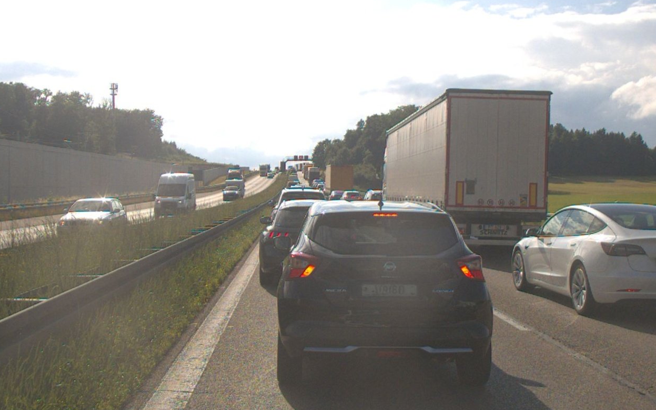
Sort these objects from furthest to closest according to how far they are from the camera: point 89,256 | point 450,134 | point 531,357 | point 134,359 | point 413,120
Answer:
1. point 413,120
2. point 450,134
3. point 89,256
4. point 531,357
5. point 134,359

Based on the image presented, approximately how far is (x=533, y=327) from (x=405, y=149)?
19.1 m

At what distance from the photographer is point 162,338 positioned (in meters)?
8.49

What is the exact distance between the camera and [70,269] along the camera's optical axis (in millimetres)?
7824

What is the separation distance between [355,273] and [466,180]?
14.6m

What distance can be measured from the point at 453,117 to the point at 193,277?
1041 cm

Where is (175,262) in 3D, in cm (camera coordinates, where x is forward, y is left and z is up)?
(1311, 236, -86)

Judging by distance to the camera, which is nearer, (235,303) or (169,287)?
(169,287)

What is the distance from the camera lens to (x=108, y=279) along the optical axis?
812cm

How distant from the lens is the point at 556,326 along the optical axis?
10.2m

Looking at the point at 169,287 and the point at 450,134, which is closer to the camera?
the point at 169,287

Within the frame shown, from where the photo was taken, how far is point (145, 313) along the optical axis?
8.67m

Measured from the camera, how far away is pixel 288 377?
6534 mm

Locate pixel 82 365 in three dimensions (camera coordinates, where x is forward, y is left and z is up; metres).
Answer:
(5.93, 1.71, -1.07)

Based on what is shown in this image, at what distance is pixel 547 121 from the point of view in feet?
69.3

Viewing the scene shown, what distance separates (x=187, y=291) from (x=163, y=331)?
6.58ft

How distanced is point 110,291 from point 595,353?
191 inches

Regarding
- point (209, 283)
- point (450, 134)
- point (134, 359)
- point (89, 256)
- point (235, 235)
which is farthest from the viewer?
point (235, 235)

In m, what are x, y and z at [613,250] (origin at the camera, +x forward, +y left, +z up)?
(10.94, -3.65, -0.56)

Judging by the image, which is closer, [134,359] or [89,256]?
[134,359]

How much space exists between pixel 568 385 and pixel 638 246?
4.59m

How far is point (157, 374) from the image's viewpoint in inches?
288

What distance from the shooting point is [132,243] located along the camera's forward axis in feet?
39.1
